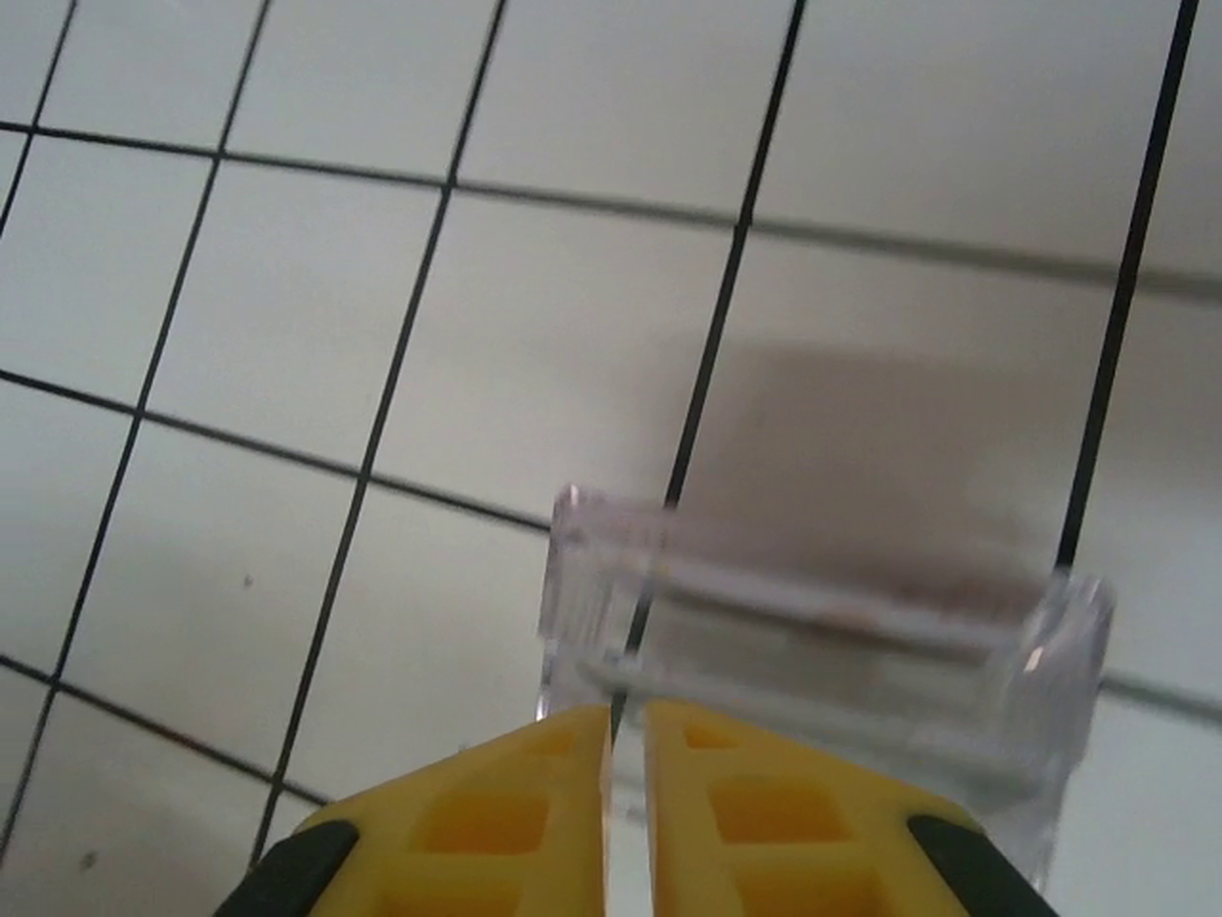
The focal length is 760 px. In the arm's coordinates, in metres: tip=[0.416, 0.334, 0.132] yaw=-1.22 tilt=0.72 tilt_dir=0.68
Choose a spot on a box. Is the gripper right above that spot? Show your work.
Box: pixel (841, 650)
Going straight down, the gripper lands at: (743, 680)
Error right in the image ≈ 0.026 m
Error up in the image ≈ 0.007 m
Image right, in the arm's axes = (cos(yaw), sin(yaw)) = (cos(-1.22), sin(-1.22)) = (0.344, -0.939)
Image up, in the arm's axes = (-sin(yaw), cos(yaw)) = (0.939, 0.344)
Move = error right × image right + error up × image up = 0.026 × (0.344, -0.939) + 0.007 × (0.939, 0.344) = (0.016, -0.022) m
Goal = tip + move = (0.416, 0.334) + (0.016, -0.022) = (0.432, 0.312) m
Distance to move = √(0.016² + (-0.022)²) = 0.027 m
Lined up (within 0.02 m)? 0.027 ≥ 0.02, so no
